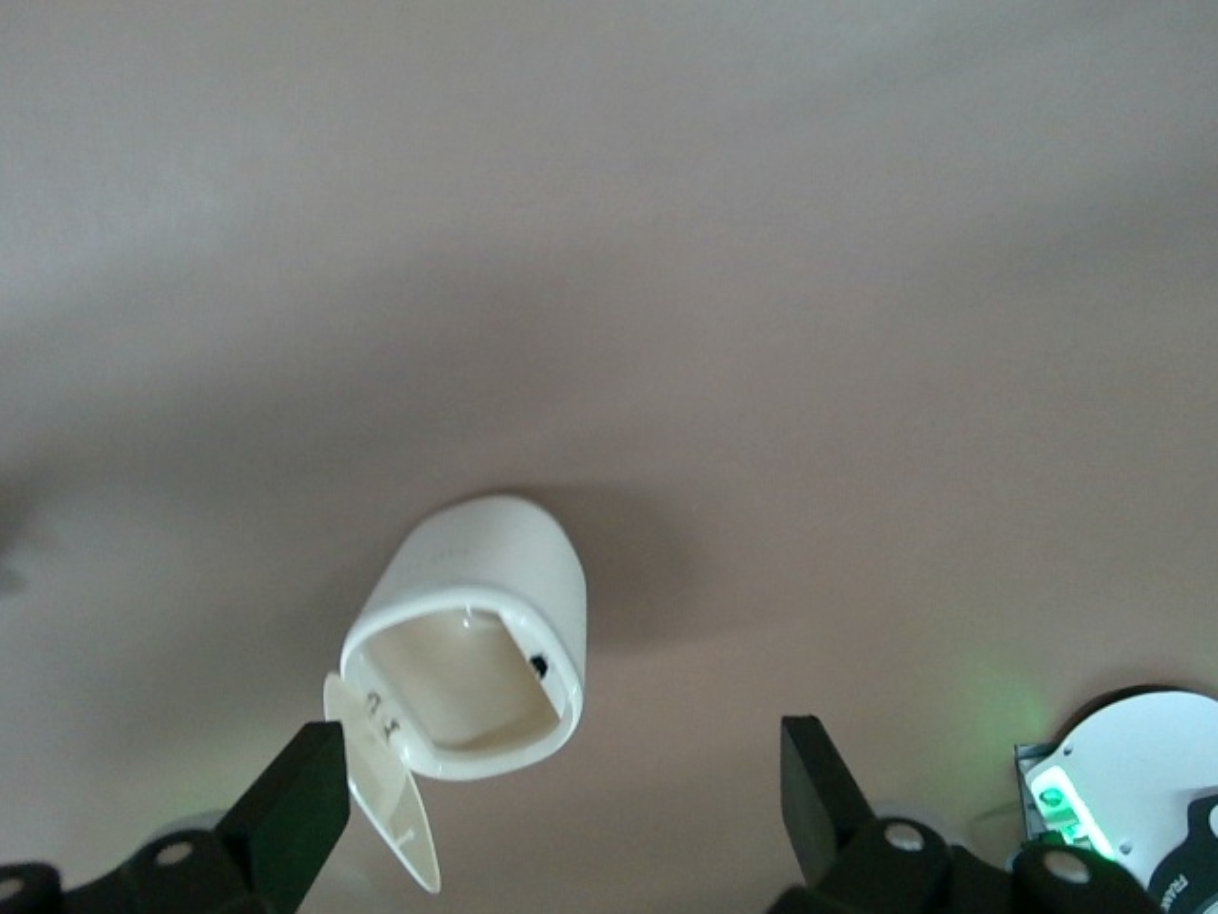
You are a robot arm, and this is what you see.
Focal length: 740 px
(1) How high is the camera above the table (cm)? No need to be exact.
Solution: 45
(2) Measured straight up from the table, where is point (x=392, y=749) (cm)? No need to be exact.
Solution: 13
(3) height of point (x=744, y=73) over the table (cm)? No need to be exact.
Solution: 0
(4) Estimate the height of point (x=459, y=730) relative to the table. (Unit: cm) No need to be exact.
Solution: 13
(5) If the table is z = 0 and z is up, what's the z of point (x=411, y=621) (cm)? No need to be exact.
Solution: 13
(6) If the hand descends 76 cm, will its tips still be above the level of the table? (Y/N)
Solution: N
